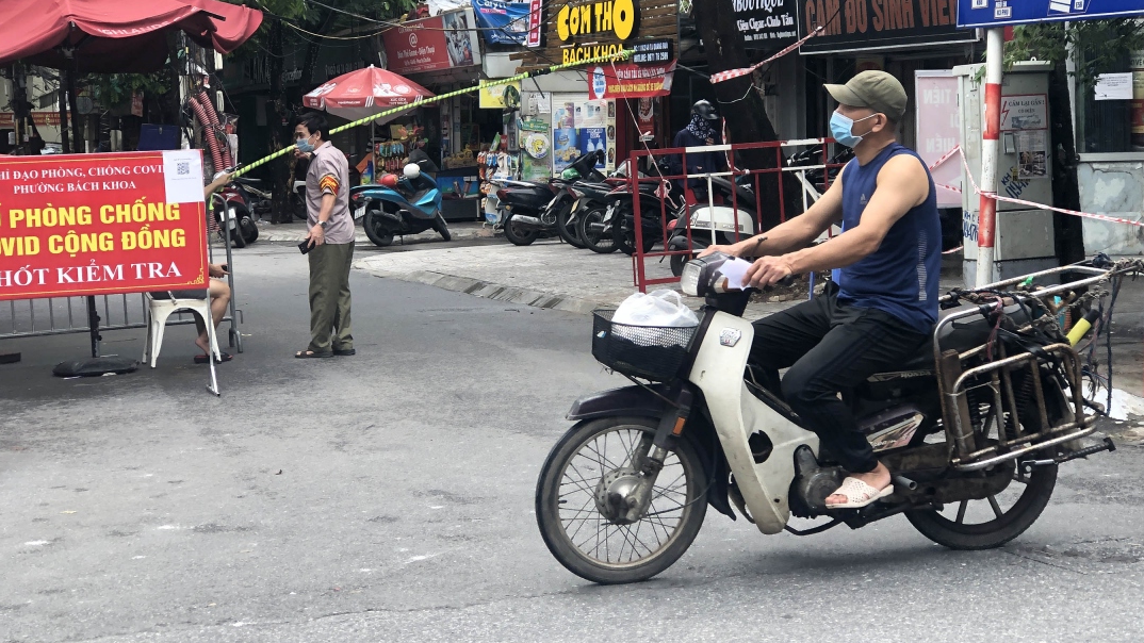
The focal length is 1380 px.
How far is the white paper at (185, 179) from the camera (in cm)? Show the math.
Endpoints: (183, 149), (183, 202)
Actual size ≈ 37.3 cm
Size in the image = 202 - 149 = 53 px
Distance from the camera = focal length × actual size / size in the image = 1380 × 37.3 / 53 = 971.2 cm
